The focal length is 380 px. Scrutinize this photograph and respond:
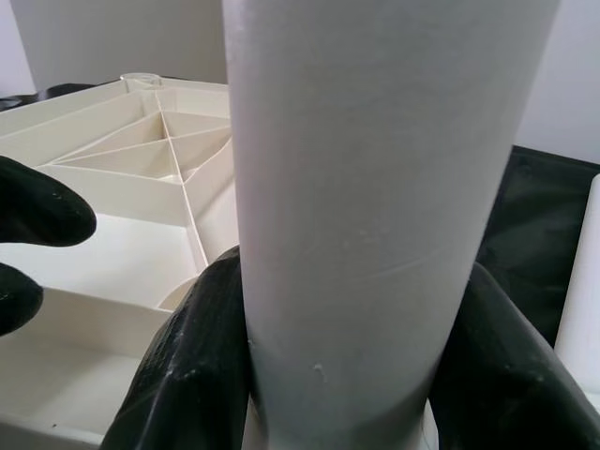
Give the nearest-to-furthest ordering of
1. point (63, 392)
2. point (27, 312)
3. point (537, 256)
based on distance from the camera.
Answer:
point (27, 312) < point (63, 392) < point (537, 256)

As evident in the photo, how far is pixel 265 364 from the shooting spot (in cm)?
6.3

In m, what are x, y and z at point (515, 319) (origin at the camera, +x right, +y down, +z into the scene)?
(0.034, 0.015, 0.059)

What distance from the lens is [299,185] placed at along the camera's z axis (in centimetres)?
5.1

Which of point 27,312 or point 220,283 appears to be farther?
point 27,312

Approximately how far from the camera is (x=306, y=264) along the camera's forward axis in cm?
5.2

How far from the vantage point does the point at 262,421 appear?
0.228 ft

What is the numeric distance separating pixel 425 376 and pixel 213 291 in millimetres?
38

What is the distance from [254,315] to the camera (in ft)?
0.20

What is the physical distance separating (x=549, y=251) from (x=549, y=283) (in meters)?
0.06

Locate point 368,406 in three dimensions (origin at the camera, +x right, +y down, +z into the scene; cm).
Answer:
(1.1, 2.9, 6.0)

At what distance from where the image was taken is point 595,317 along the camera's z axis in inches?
7.89

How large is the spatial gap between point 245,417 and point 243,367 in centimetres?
1.1

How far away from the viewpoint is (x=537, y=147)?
20.41 inches

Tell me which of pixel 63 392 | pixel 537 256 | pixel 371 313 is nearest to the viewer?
pixel 371 313

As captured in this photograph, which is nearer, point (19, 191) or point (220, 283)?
point (220, 283)

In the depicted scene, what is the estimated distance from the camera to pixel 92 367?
16.0 cm

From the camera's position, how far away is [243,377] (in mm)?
63

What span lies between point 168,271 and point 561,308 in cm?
25.2

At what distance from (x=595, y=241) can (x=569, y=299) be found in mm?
121

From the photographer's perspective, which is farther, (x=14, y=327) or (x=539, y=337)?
(x=14, y=327)

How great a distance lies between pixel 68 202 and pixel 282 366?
10.7 cm

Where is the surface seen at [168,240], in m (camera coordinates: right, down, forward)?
(-0.084, 0.013, 0.247)
